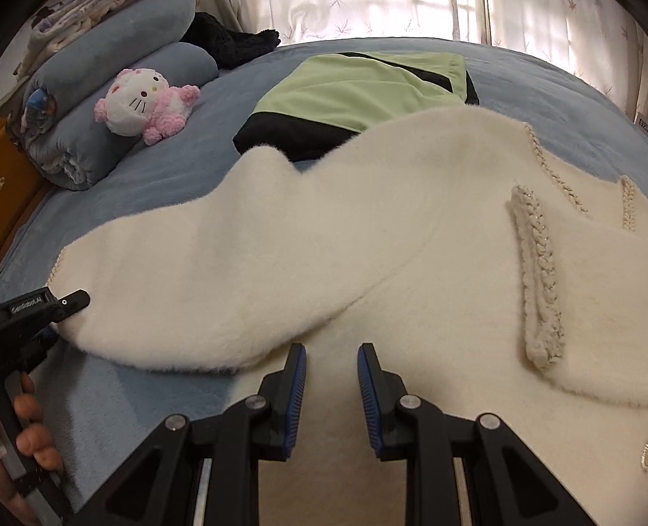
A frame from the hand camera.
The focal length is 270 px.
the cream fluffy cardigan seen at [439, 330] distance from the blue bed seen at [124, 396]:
21 centimeters
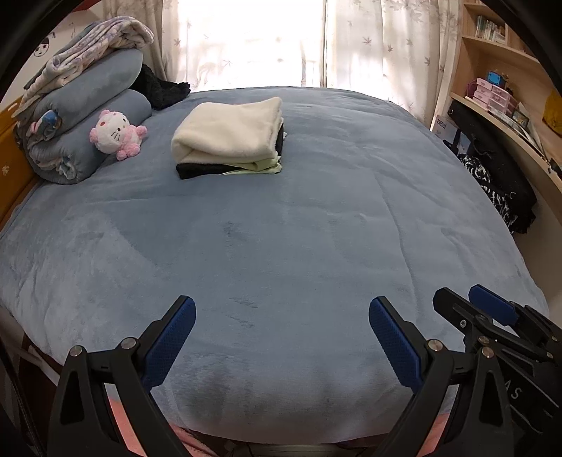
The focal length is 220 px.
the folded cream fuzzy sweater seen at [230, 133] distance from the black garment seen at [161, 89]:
90 centimeters
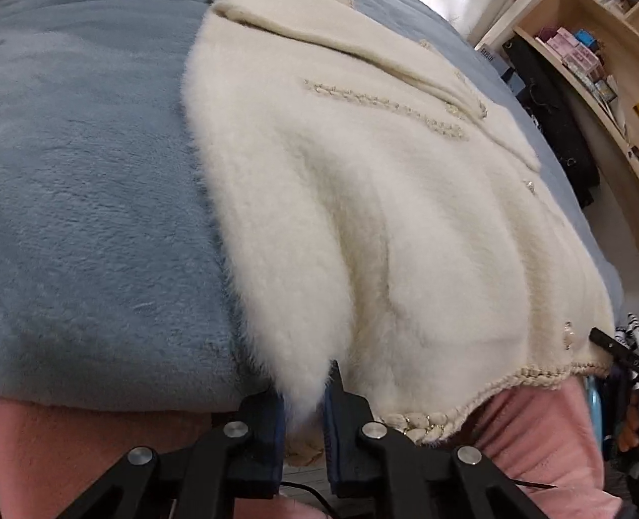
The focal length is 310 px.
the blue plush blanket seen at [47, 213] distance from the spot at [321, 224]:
11 centimeters
